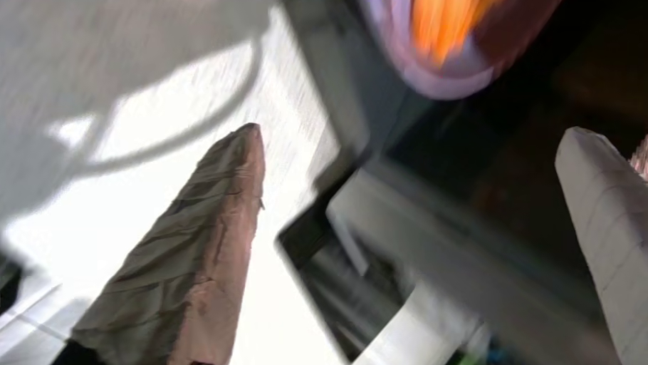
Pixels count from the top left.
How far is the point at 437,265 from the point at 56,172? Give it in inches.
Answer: 7.7
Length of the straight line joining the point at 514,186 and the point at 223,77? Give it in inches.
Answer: 6.4
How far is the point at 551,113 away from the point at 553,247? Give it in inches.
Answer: 3.2
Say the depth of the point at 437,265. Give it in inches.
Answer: 10.5
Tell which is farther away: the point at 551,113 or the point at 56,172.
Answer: point at 551,113
